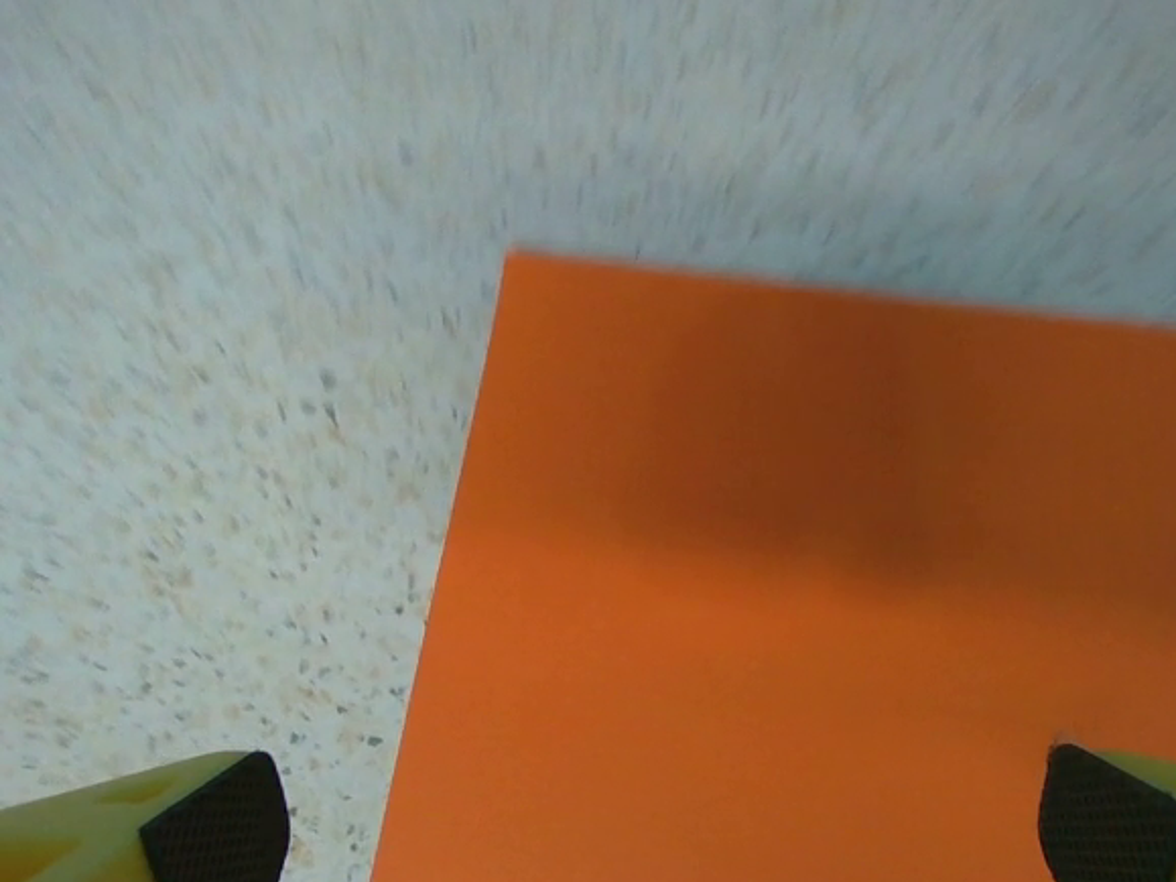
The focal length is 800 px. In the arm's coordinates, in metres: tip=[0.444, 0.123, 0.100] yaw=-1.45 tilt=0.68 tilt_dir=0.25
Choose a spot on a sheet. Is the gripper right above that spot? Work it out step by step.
Sheet: pixel (854, 651)
Going straight down, the gripper lands at: (707, 731)
Gap right in the picture ≈ 0.034 m
Gap up in the picture ≈ 0.018 m
Picture right, in the arm's axes = (cos(yaw), sin(yaw)) = (cos(-1.45), sin(-1.45)) = (0.121, -0.993)
Picture up, in the arm's axes = (-sin(yaw), cos(yaw)) = (0.993, 0.121)
Move = gap right * picture right + gap up * picture up = 0.034 * (0.121, -0.993) + 0.018 * (0.993, 0.121) = (0.022, -0.032) m
Goal = tip + move = (0.444, 0.123) + (0.022, -0.032) = (0.466, 0.091) m
Distance to move = sqrt(0.022^2 + (-0.032)^2) = 0.039 m
Lined up (within 0.02 m)? 0.039 >= 0.02, so no
